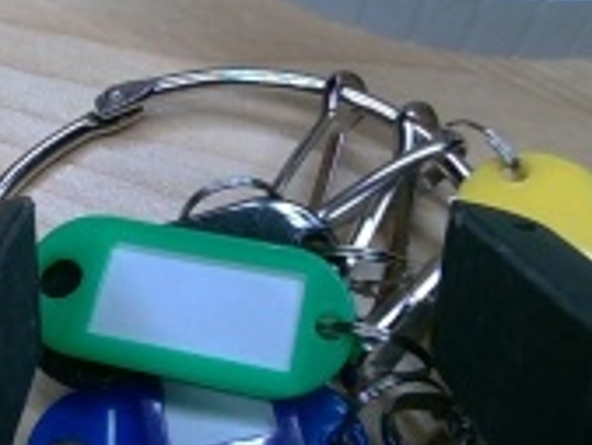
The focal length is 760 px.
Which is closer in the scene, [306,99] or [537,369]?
[537,369]

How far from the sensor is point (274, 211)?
115 mm

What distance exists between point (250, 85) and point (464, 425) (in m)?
0.071

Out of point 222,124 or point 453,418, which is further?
point 222,124

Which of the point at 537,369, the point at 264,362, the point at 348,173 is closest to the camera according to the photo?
the point at 537,369

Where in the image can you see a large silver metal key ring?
(236, 82)

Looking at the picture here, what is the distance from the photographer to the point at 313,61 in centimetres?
15.0

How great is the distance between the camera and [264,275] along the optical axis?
107mm

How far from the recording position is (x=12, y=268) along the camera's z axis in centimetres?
8.0

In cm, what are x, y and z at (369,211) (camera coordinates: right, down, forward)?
(1.1, -0.2, 12.2)

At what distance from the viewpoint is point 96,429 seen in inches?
4.00

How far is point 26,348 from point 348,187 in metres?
0.059

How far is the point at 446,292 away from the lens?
94 mm

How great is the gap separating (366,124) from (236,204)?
1.55 inches

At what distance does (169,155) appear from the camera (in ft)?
0.440

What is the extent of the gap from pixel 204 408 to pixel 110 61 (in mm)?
74

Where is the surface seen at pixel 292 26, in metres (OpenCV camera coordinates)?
(-0.001, -0.039, 0.154)

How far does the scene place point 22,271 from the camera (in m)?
0.085
